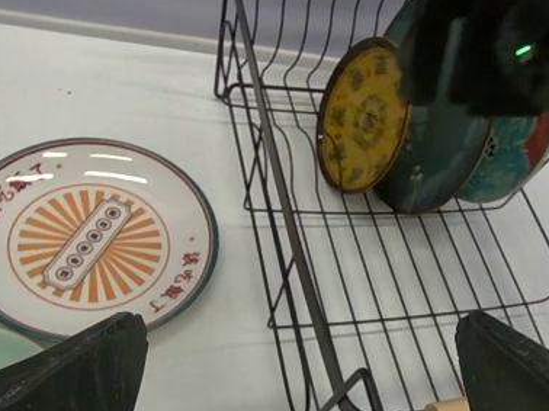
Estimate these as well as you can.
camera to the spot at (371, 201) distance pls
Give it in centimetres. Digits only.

58.3

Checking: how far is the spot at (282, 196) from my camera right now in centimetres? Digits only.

37.5

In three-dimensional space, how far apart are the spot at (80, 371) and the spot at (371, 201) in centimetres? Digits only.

49.2

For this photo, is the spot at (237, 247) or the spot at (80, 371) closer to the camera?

spot at (80, 371)

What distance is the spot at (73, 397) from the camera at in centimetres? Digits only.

10.9

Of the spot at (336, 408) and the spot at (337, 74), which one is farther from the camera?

spot at (337, 74)

